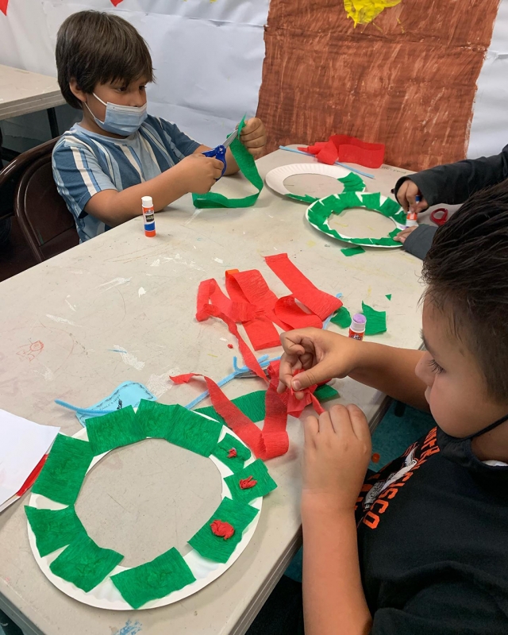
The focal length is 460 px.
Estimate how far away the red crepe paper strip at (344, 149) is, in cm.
149.4
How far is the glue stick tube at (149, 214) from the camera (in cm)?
101.9
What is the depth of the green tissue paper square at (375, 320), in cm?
84.8
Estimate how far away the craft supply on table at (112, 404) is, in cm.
65.4
